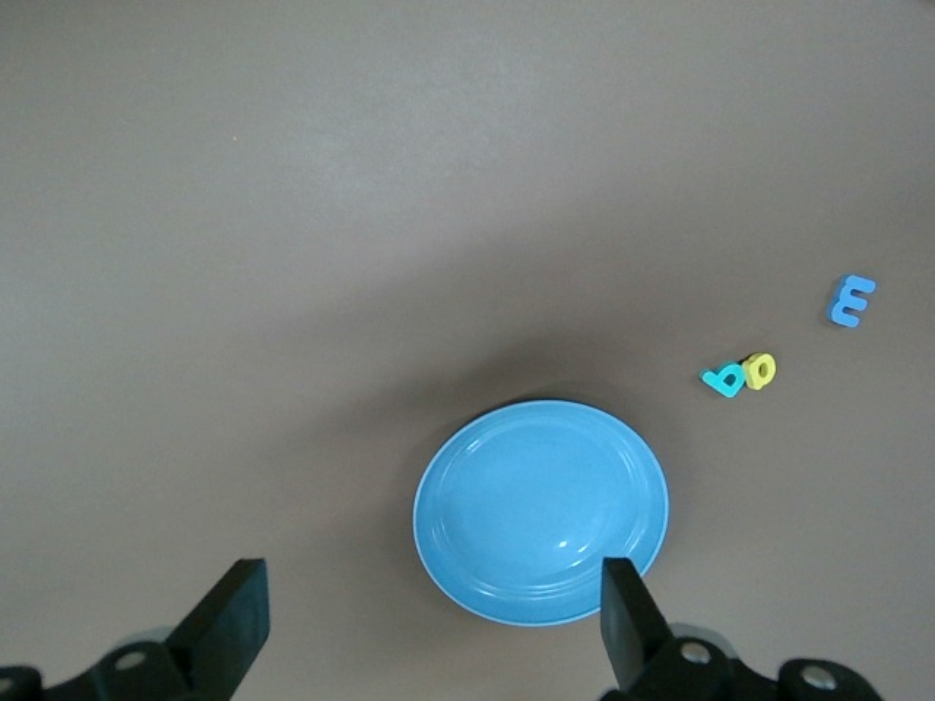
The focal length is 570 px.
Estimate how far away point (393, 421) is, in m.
0.432
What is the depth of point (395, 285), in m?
0.404
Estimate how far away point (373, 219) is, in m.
0.391
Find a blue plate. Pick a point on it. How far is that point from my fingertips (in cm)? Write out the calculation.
Where the fingertips would meet: pixel (436, 570), depth ≈ 16.4 cm
Blue plate: pixel (547, 488), depth ≈ 44.9 cm
Forward = object depth - fingertip depth = 44.9 - 16.4 = 28.5 cm
Right of the fingertips ≈ 7.0 cm
Down from the fingertips ≈ 4.2 cm
Straight-line distance = √(forward² + right² + down²) = √(28.5² + 7.0² + 4.2²) = 29.6 cm
